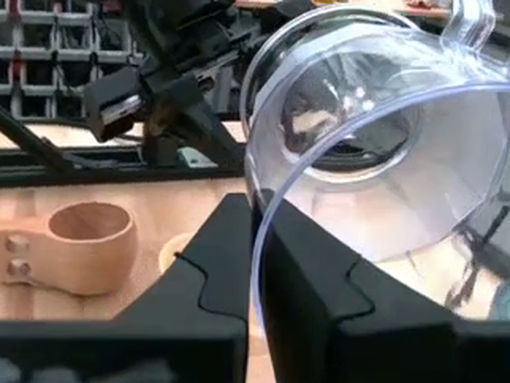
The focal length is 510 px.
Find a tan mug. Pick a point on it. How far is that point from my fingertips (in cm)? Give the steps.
Where the fingertips would meet: at (251, 212), depth ≈ 10.9 cm
Tan mug: at (68, 252), depth ≈ 47.7 cm
Ahead = object depth - fingertip depth = 47.7 - 10.9 = 36.8 cm
Right of the fingertips ≈ -13.4 cm
Down from the fingertips ≈ 10.0 cm
Straight-line distance = sqrt(ahead^2 + right^2 + down^2) = sqrt(36.8^2 + (-13.4)^2 + 10.0^2) = 40.4 cm
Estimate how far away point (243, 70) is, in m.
0.385
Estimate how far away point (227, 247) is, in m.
0.077
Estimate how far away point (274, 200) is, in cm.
9.9
